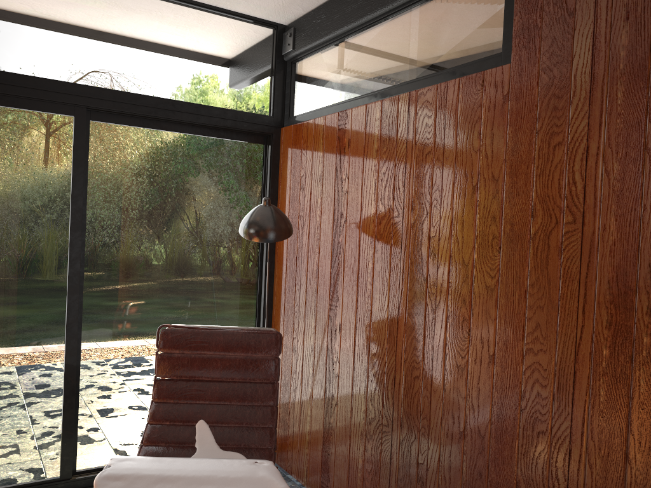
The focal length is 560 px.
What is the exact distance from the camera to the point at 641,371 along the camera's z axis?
152 cm

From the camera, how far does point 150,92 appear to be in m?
2.96

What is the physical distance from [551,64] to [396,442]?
1582 mm

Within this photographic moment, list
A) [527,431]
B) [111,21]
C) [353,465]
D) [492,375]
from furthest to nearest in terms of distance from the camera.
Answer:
[111,21] > [353,465] > [492,375] > [527,431]

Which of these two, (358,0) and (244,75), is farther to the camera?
(244,75)

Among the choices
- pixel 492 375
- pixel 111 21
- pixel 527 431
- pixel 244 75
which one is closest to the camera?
pixel 527 431

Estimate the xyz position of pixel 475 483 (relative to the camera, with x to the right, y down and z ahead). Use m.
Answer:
(0.53, 0.85, 2.00)

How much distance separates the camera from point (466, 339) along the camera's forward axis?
2.06 meters

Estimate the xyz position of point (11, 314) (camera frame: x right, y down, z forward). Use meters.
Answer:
(-1.49, 0.33, 2.67)

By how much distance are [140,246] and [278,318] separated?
881mm

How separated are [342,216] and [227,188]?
841 millimetres

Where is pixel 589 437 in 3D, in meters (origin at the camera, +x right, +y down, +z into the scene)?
(0.77, 0.56, 1.64)

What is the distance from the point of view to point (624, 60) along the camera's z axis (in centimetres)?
159

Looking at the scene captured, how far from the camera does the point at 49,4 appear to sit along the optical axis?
2.70m

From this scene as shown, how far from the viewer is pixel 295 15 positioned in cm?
319

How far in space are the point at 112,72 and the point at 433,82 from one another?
64.6 inches

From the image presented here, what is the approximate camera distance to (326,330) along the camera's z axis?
287 cm

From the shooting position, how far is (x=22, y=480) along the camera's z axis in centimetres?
272

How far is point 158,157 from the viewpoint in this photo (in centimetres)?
305

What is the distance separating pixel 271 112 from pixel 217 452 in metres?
1.92

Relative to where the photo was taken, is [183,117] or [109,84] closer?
[109,84]

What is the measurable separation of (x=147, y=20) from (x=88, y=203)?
1001 mm

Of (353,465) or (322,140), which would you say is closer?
(353,465)
